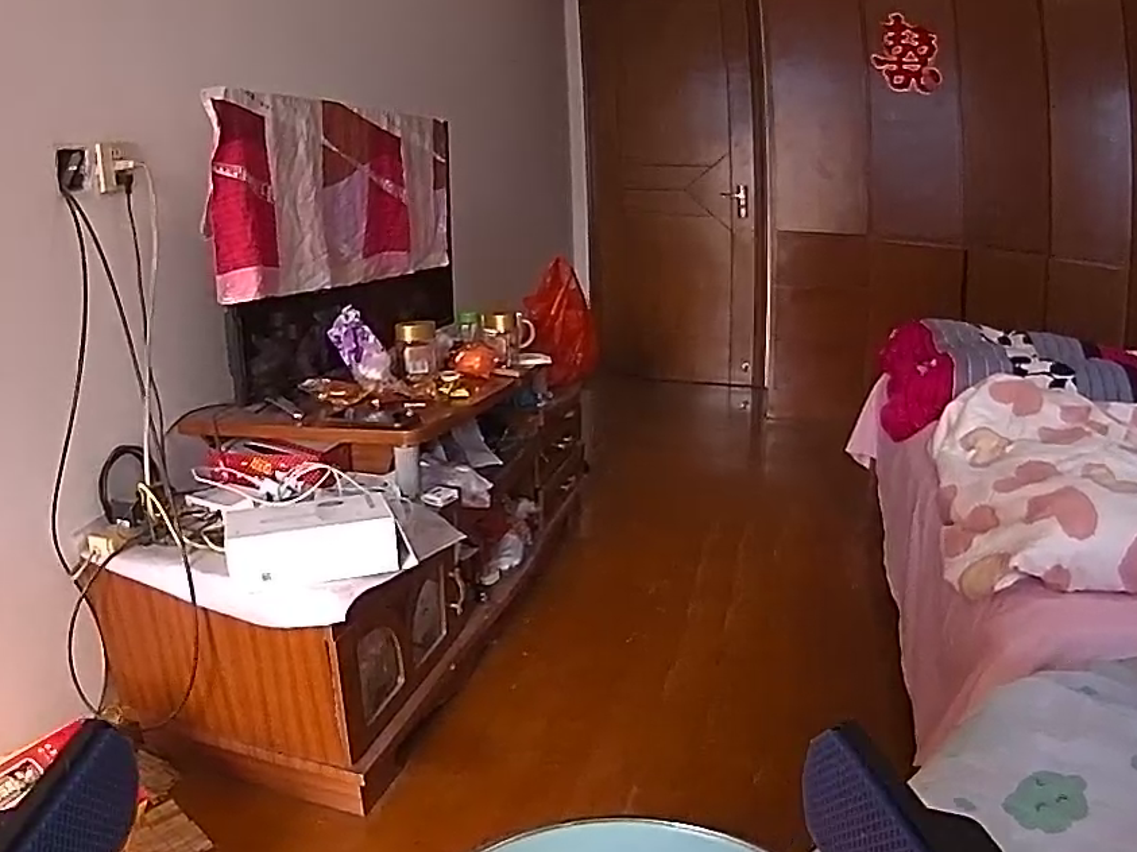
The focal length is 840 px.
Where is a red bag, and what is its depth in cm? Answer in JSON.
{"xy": [561, 314], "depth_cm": 215.9}
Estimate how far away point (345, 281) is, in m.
1.645
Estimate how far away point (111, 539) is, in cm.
127.1
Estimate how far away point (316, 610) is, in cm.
111.8
